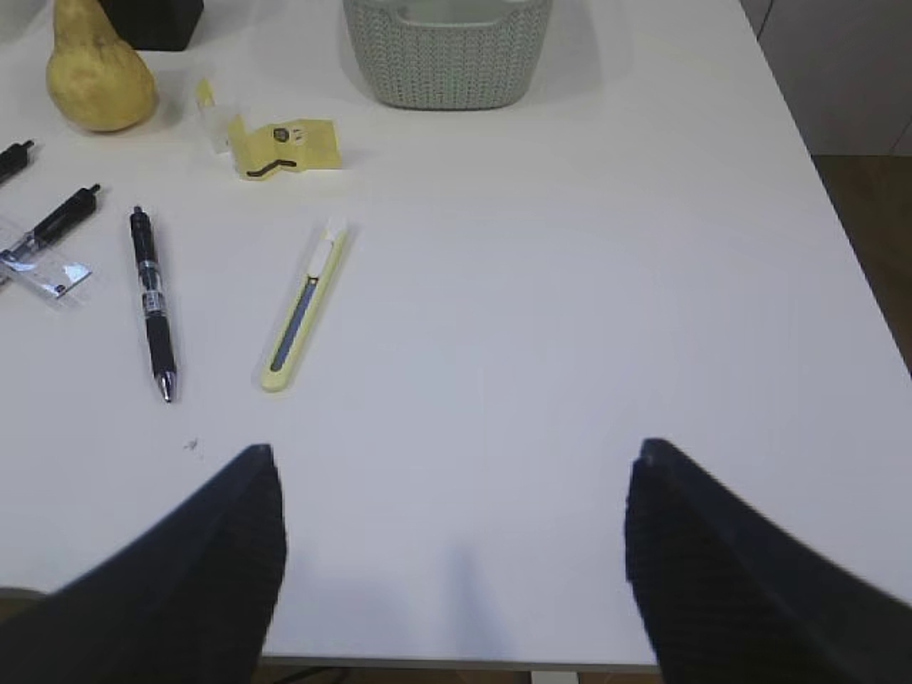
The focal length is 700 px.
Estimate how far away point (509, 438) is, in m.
0.362
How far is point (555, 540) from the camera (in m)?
0.330
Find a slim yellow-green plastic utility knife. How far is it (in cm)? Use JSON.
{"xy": [299, 321], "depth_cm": 39.8}
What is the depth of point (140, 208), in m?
0.441
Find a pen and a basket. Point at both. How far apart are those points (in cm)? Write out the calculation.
Pen: at (140, 227), depth ~ 43.0 cm
Basket: at (429, 53), depth ~ 48.1 cm
Offset in the image plane ~ 21.5 cm
Depth offset = 48.1 - 43.0 = 5.1 cm
Straight-line distance = sqrt(offset in the image plane**2 + depth offset**2) = sqrt(21.5**2 + 5.1**2) = 22.1 cm
